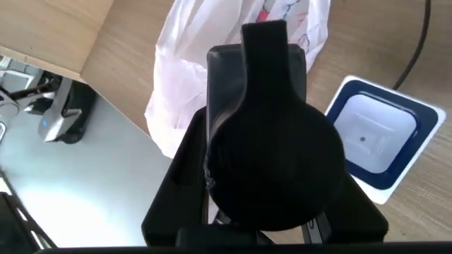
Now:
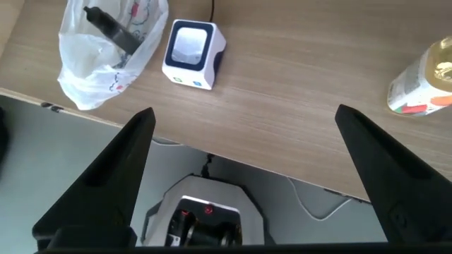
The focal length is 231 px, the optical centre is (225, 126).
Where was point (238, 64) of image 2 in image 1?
[447, 174]
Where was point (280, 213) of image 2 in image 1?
out of view
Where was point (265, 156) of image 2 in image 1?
out of view
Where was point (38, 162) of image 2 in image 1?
[116, 128]
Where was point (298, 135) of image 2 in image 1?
out of view
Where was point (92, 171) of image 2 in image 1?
on the gripper
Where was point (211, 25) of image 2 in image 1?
[437, 110]
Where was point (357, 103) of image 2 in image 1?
out of view
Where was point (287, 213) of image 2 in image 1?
out of view
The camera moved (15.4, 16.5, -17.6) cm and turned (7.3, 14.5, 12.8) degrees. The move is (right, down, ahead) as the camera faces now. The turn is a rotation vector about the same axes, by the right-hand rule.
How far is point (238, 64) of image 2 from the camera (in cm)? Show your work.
Same point in image 1: (447, 174)
Lens distortion: small
With the camera's turn undone = (447, 174) rotated by (-7.3, -14.5, -12.8) degrees = (365, 157)
Disparity in x = 365 - 238 = 127 px
Pixels from centre = 365 - 225 = 140 px
Depth = (focal length * move right - pixels from centre * move ahead) / disparity = (231 * 15.4 - 140 * (-17.6)) / 127 = (3557.4 - (-2464)) / 127 = 6021.4 / 127 = 47.4 cm
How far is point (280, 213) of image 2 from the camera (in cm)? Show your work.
Same point in image 1: out of view, so can't triangulate
Depth: about 106.5 cm
